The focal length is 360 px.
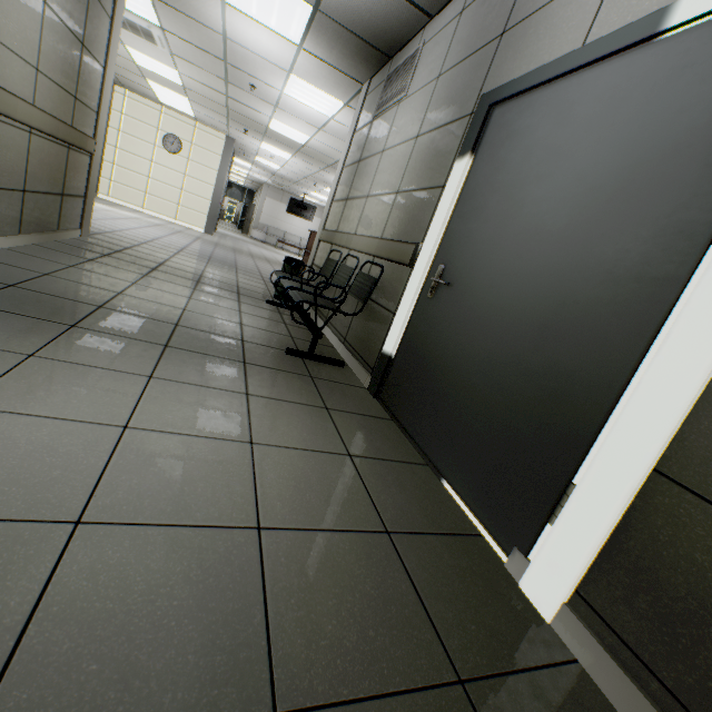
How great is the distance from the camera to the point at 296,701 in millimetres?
775

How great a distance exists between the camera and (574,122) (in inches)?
64.1

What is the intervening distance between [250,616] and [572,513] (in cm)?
108

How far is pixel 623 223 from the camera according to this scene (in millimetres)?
1320

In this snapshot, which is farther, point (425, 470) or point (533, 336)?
point (425, 470)

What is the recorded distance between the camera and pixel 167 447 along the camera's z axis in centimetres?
140

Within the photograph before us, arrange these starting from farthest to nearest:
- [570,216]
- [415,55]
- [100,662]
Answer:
[415,55], [570,216], [100,662]

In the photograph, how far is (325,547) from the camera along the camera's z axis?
120 cm

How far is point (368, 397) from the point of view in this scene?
2717mm

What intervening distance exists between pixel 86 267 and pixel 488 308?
143 inches

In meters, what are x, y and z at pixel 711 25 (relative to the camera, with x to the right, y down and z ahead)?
(1.20, -1.12, 1.20)

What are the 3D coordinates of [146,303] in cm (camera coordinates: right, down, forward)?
(-176, -44, 299)

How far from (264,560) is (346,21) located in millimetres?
5185

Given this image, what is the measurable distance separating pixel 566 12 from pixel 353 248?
2413mm

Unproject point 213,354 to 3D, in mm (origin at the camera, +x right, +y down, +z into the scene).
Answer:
(-984, -11, 2449)

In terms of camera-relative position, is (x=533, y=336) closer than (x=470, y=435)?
Yes

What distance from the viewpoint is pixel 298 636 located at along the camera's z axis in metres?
0.90

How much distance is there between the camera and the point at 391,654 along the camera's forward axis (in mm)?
942

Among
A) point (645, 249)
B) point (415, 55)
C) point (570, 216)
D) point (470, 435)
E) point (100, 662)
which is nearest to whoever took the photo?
point (100, 662)

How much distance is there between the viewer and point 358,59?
15.1 feet

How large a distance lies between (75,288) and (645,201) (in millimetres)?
3492

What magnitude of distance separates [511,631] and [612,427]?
74 centimetres

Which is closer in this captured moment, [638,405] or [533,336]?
[638,405]
